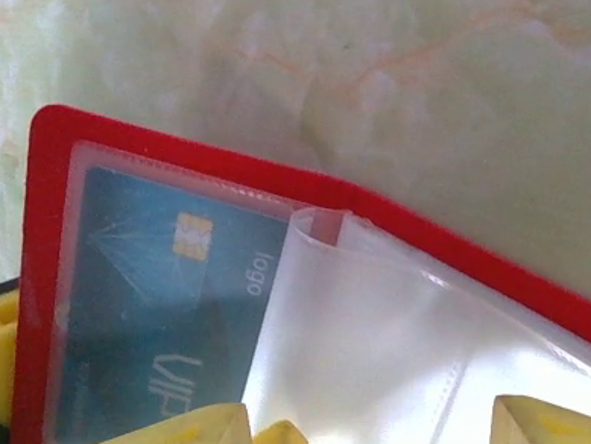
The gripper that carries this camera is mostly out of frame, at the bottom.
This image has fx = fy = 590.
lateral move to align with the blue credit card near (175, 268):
4.6 centimetres to the left
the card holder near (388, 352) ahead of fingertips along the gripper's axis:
3.3 centimetres
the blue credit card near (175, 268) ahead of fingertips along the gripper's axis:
5.1 centimetres
